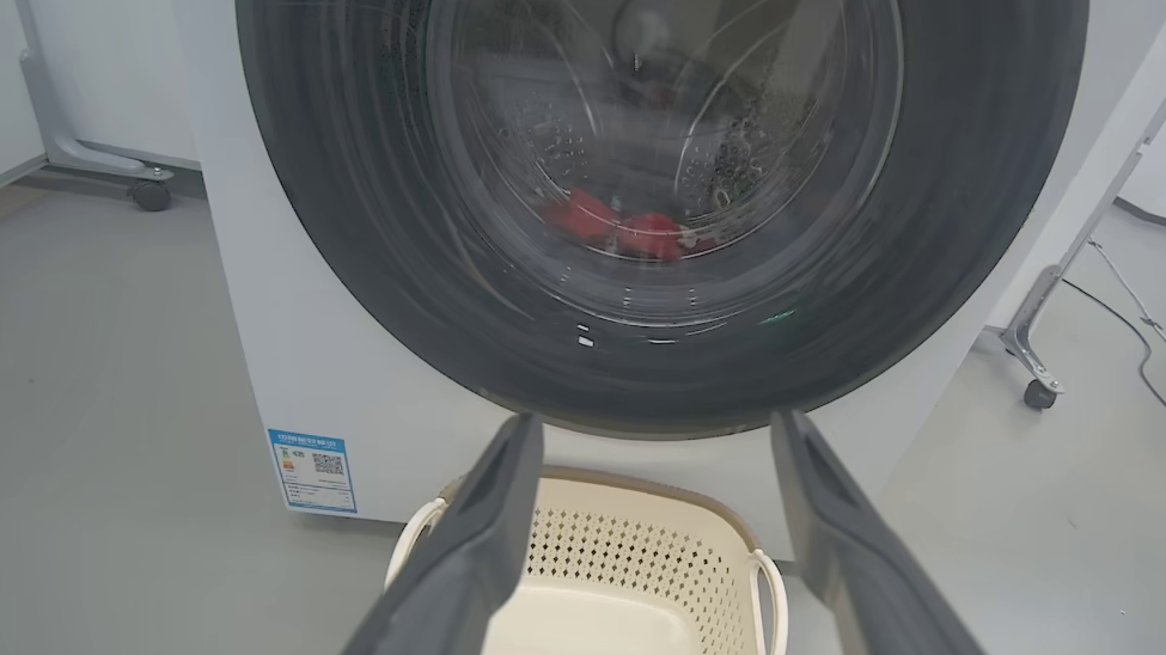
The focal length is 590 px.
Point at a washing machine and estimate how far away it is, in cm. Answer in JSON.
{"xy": [628, 148], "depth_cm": 42.3}
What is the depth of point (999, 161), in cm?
33.1
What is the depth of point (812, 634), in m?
0.564
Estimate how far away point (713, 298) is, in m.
0.423
